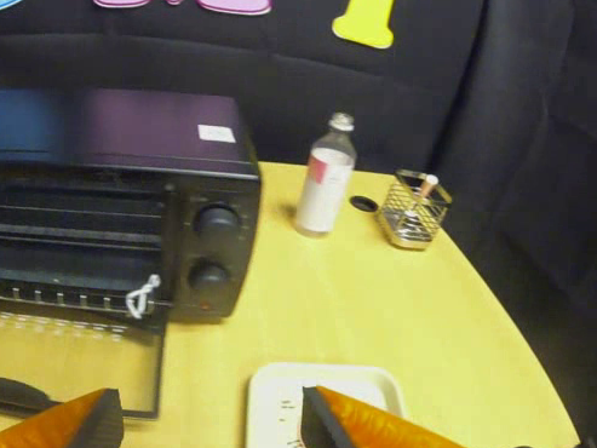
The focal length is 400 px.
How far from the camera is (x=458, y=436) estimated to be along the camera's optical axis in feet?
1.040

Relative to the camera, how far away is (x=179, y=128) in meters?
0.354

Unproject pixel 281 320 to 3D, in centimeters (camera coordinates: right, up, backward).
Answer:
(-1.6, -12.0, -42.1)

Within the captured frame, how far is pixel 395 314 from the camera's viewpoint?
47.1 centimetres

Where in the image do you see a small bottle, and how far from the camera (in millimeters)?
(327,176), 552 millimeters

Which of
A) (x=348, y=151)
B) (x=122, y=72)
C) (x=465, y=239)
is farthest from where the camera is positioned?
(x=465, y=239)

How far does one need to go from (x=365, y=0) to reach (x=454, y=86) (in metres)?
0.384

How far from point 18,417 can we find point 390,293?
1.477 ft

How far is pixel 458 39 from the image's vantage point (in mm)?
912

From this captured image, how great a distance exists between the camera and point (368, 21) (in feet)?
2.654

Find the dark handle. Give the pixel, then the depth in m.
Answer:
(4,391), 0.218 m

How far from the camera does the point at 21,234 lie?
1.280ft

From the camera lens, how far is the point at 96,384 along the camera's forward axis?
28.4 centimetres

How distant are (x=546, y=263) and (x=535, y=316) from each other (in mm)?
158

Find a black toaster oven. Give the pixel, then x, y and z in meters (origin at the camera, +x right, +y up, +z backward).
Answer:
[85, 204], at (-0.260, 0.031, -0.438)

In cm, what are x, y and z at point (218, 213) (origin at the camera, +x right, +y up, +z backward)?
(-6.1, 0.9, -30.3)

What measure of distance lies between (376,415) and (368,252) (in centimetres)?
47.8

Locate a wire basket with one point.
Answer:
(412, 210)

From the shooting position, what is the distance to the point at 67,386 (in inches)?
10.69

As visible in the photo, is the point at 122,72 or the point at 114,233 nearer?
the point at 114,233

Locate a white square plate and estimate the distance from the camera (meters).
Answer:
[273,428], 0.296 meters

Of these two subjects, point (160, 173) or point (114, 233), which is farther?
point (114, 233)
